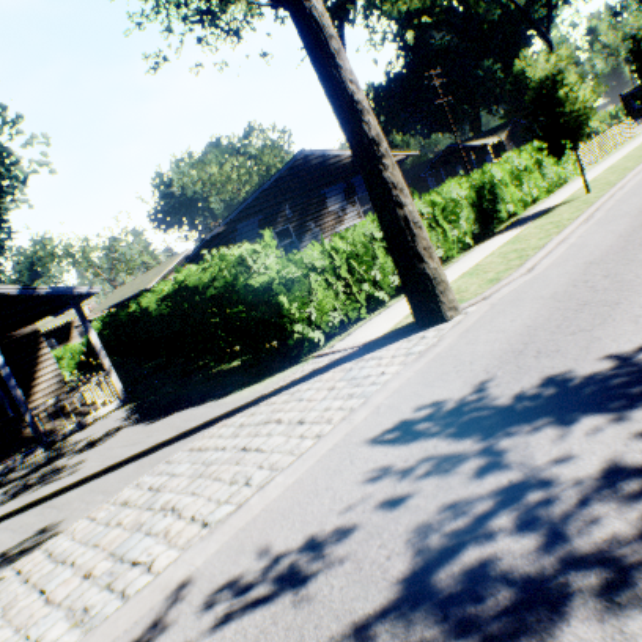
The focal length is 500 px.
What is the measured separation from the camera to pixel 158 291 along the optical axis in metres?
16.1

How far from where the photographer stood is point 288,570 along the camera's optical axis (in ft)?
13.9

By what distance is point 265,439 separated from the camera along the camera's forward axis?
7288mm

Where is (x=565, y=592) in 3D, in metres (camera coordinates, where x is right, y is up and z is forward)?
(1.41, -1.56, 2.96)

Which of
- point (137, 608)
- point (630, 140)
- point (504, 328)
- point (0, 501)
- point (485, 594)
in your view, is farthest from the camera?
point (630, 140)

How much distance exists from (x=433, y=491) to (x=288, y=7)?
8.30 meters

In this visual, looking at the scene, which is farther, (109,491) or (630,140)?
(630,140)

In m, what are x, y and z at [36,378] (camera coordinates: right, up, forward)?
(-10.53, -2.10, 18.65)

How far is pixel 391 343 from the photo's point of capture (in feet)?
31.0

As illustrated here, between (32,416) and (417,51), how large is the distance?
6692 cm

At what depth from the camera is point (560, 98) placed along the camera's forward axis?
1632 cm

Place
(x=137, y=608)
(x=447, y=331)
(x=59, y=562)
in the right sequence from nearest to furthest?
(x=137, y=608) → (x=59, y=562) → (x=447, y=331)

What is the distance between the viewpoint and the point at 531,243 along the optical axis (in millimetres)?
12901

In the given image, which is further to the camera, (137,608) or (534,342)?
(534,342)

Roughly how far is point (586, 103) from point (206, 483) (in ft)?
55.1

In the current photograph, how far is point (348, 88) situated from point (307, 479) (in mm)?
6704

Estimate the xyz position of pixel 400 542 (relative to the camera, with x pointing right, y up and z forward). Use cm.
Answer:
(62, -172, 398)

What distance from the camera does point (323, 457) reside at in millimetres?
6025

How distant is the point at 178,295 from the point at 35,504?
6610mm

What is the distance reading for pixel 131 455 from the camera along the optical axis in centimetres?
977

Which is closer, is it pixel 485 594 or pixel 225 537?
pixel 485 594

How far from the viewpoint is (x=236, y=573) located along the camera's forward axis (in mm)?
4489

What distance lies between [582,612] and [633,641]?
278 mm
